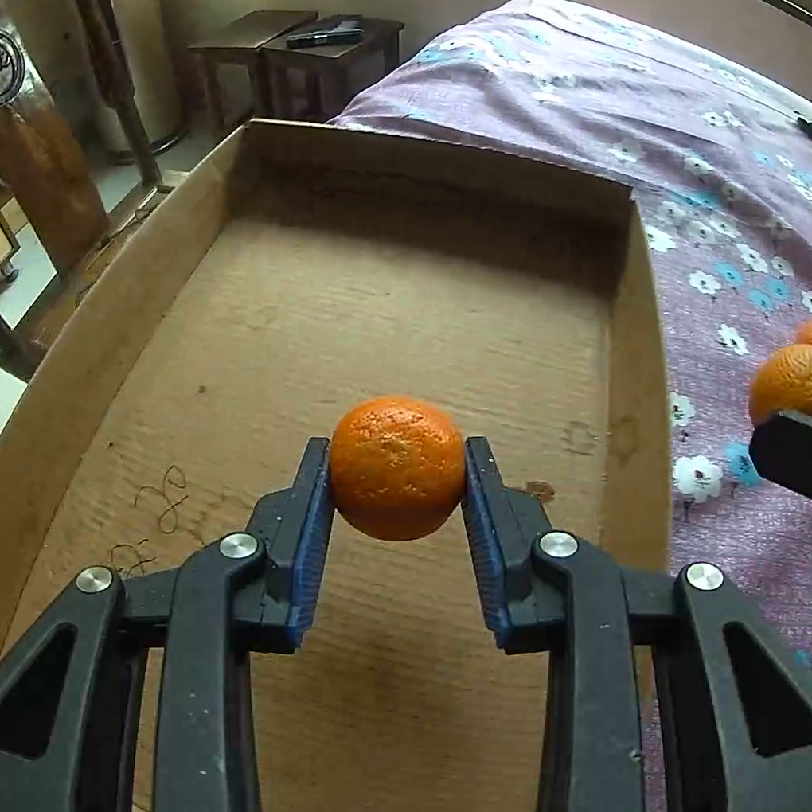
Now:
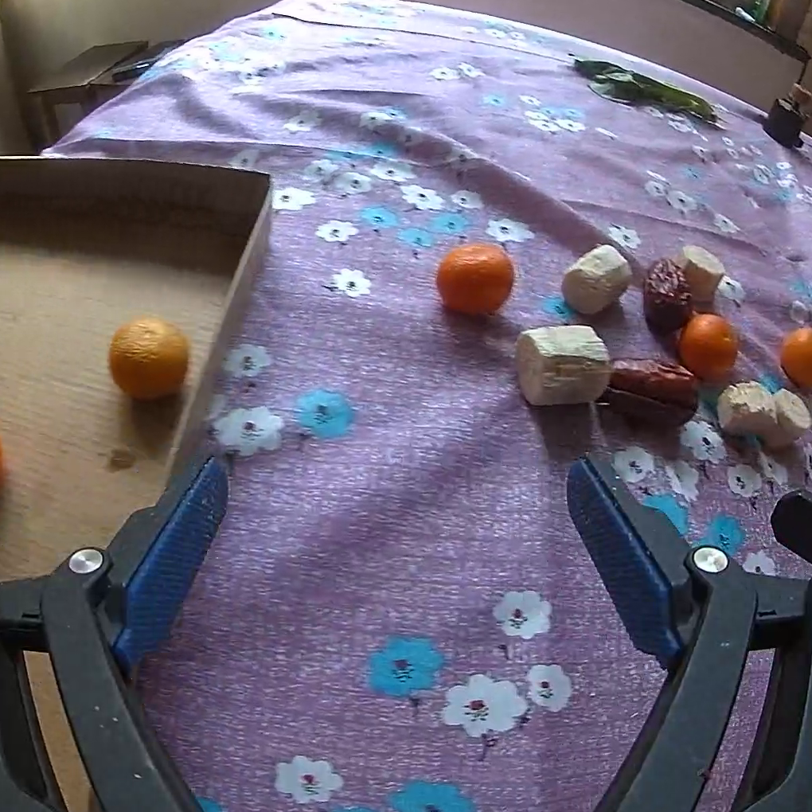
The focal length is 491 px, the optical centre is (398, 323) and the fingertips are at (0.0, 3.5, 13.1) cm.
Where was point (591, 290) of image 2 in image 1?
out of view
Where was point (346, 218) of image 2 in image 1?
[707, 270]
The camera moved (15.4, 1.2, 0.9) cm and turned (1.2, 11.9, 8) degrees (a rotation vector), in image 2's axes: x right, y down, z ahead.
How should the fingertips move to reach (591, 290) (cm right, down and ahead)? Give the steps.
Same point in image 1: out of view, so can't triangulate
Estimated depth ≈ 23.1 cm
Right of the camera ≈ 9.6 cm
Down from the camera ≈ -1.7 cm
From the fingertips = (right, down, depth) − fingertips = (9.6, -1.7, 23.1) − (0.0, 3.5, 13.1) = (9.6, -5.2, 10.0) cm
Would closing now pinch that exact spot? no
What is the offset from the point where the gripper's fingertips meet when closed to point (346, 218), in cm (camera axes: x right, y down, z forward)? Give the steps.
Same point in image 1: (707, 270)
Lens distortion: too large to triangulate
Estimated depth ≈ 27.4 cm
Right of the camera ≈ -3.0 cm
Down from the camera ≈ -6.0 cm
From the fingertips = (right, down, depth) − fingertips = (-3.0, -6.0, 27.4) − (0.0, 3.5, 13.1) = (-3.0, -9.5, 14.3) cm
Would closing now pinch that exact spot? no
